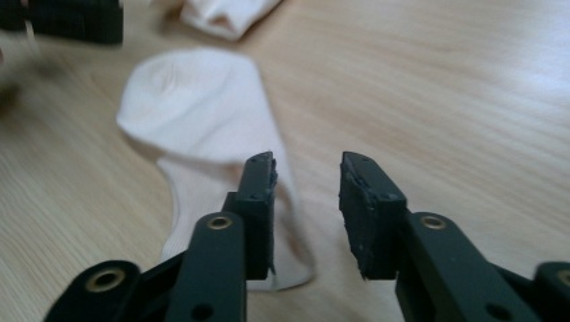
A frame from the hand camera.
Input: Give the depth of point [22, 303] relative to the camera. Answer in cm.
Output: 12.6cm.
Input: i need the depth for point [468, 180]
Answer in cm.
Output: 12.8cm.
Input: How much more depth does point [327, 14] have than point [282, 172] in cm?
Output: 6.6cm.
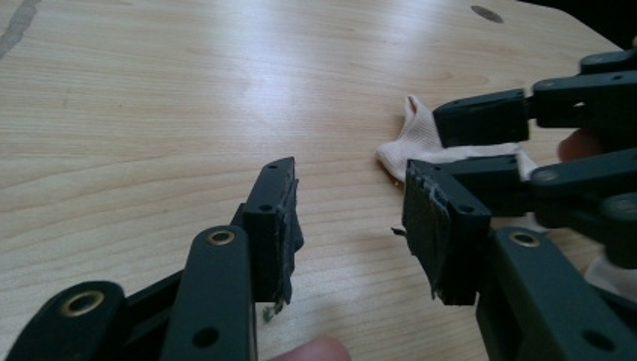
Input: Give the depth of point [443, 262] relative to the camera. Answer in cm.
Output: 7.5cm.
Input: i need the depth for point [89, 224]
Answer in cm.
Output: 12.0cm.
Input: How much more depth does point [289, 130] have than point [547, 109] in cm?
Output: 4.4cm.
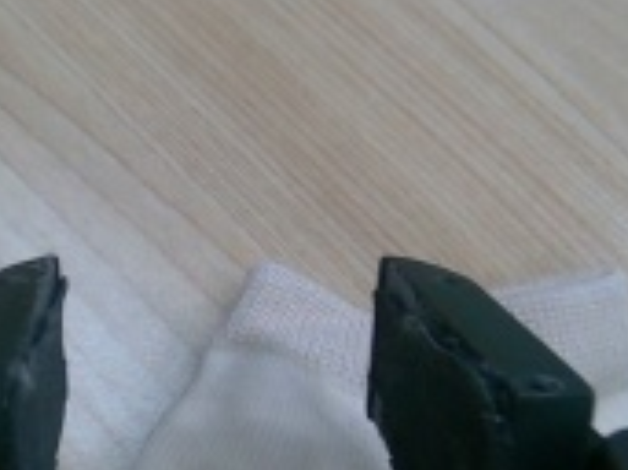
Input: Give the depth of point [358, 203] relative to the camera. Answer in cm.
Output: 15.7cm.
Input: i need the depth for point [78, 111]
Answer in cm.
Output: 15.2cm.
